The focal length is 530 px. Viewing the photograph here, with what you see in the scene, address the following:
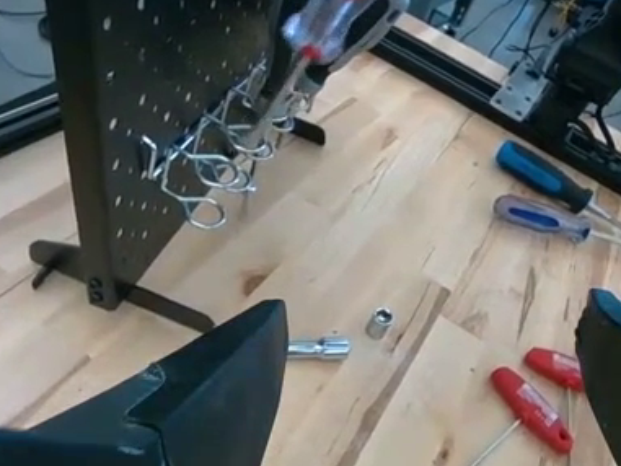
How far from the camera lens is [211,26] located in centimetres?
32.6

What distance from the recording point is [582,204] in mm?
573

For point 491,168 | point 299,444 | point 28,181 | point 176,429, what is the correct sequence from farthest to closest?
1. point 491,168
2. point 28,181
3. point 299,444
4. point 176,429

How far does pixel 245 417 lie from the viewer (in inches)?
3.43

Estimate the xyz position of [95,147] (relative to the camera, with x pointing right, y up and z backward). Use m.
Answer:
(-0.100, 0.040, -0.263)

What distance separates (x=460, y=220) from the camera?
1.744 ft

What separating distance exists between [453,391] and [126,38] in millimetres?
318

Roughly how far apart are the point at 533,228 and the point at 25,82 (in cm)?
176.3

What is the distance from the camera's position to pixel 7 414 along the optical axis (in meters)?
0.32

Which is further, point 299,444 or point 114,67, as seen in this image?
point 299,444

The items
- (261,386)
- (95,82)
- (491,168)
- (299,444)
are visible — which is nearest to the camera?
(261,386)

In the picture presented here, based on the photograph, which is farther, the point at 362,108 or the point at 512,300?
the point at 362,108

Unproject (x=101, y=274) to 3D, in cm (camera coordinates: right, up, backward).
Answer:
(-12.3, -2.5, -33.3)

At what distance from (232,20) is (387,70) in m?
0.40

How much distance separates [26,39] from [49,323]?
6.336 feet

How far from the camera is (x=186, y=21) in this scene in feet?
0.96

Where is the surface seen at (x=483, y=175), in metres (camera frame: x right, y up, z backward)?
(0.202, 0.068, -0.597)

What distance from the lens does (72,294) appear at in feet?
1.25

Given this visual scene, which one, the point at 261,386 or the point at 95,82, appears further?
the point at 95,82

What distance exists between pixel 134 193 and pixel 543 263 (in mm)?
398

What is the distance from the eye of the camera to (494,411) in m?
0.39

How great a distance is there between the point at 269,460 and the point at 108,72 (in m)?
0.24

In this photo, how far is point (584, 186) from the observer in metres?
0.63
